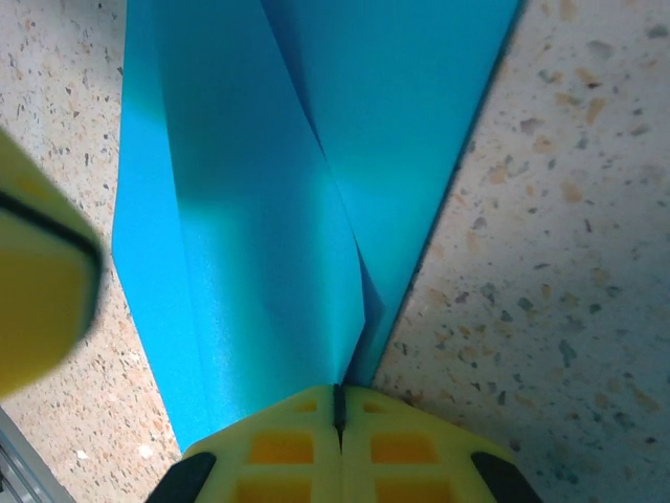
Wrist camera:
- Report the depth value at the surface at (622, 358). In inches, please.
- Maybe 2.4 inches.
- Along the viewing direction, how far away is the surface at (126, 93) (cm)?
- That's 11.4 centimeters.
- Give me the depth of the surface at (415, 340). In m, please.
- Roughly 0.081 meters from the viewpoint.
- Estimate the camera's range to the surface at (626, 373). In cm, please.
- It's about 6.2 centimeters away.
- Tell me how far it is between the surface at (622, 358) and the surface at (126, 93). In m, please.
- Roughly 0.130 meters.
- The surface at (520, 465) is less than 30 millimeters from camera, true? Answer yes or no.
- no
